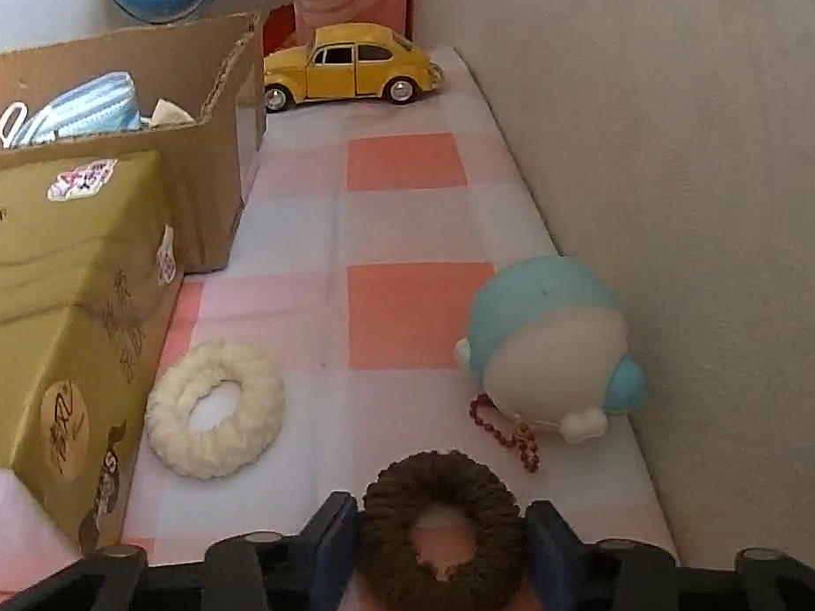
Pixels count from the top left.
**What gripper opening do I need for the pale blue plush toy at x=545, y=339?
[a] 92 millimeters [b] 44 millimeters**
b

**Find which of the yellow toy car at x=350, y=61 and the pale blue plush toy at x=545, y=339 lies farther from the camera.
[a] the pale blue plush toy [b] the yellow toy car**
b

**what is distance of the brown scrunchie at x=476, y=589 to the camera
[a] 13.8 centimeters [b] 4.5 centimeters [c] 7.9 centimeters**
a

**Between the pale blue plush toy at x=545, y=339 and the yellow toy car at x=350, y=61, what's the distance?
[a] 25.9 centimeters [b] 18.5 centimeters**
a

